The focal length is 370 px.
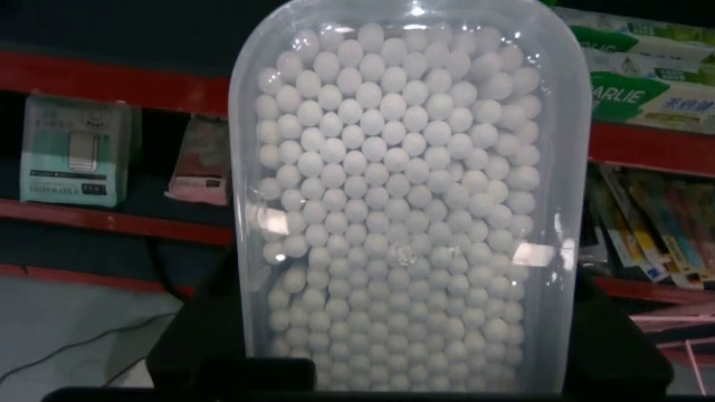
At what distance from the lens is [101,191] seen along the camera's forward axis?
2.329 feet

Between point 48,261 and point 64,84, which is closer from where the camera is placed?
point 64,84

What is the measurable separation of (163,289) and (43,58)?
839 mm

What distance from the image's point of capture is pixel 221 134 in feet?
2.584

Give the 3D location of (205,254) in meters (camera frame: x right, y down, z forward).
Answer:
(-0.453, 0.162, 1.076)

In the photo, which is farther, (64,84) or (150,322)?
(150,322)

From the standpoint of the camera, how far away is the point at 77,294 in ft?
3.667

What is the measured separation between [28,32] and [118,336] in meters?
0.997

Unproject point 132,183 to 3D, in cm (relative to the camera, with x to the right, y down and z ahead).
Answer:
(-47.1, -3.2, 75.6)

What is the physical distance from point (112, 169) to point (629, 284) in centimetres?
103.9

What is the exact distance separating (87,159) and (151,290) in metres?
0.516

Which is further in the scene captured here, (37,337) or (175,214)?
(37,337)

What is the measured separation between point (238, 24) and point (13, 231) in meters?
1.182

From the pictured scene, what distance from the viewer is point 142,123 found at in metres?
0.817

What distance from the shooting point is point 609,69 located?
0.331 m

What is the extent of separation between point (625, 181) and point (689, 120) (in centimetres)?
50.2

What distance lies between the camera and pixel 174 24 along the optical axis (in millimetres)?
383

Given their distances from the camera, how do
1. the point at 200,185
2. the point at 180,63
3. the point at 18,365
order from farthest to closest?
the point at 18,365
the point at 200,185
the point at 180,63

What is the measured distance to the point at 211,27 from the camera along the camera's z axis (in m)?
0.386

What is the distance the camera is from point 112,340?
3.541 ft

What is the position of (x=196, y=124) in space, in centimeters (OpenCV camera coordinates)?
(-35.3, -16.3, 79.2)

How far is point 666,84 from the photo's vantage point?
32.6cm

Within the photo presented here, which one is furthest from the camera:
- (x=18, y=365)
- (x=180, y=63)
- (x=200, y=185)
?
(x=18, y=365)
